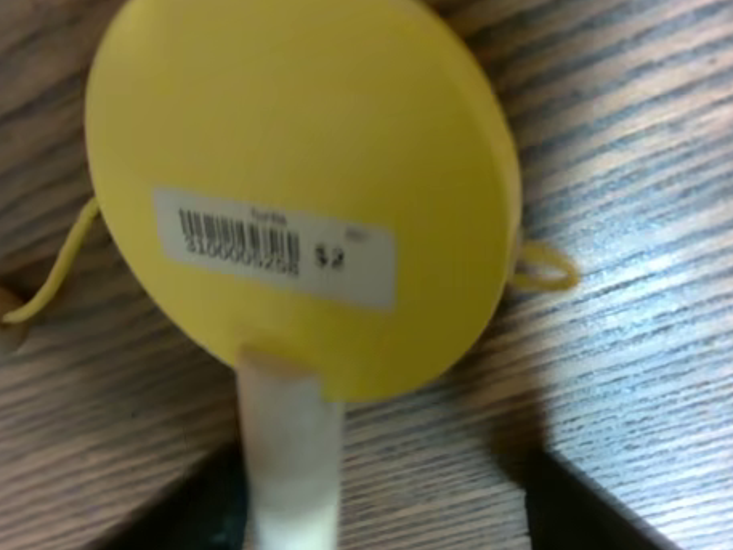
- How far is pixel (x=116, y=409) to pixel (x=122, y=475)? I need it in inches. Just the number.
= 0.7
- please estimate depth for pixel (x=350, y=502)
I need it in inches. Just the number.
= 4.1
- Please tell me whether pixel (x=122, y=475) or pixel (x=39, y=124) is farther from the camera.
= pixel (x=122, y=475)
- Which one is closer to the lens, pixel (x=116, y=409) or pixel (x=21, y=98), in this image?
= pixel (x=21, y=98)
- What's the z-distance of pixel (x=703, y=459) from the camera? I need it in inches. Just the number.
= 3.5
